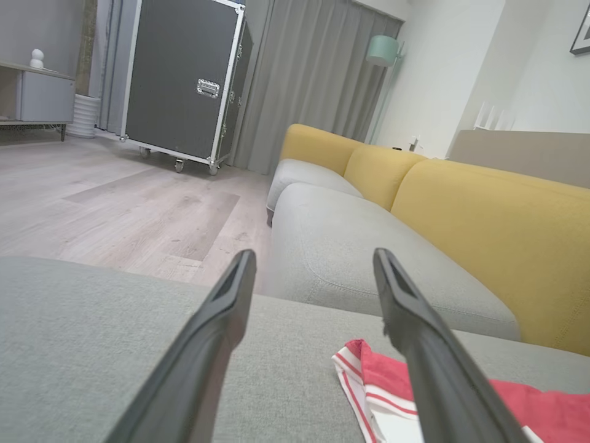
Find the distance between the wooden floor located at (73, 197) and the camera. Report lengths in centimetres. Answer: Roughly 147.1 cm from the viewpoint.
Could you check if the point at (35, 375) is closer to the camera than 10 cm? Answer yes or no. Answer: No.
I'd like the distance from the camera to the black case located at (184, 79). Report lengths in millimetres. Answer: 2308 mm from the camera.
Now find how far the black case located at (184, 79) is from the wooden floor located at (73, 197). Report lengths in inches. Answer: ~50.4 in
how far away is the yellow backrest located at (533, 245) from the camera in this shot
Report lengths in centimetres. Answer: The yellow backrest located at (533, 245) sits about 73.7 cm away.
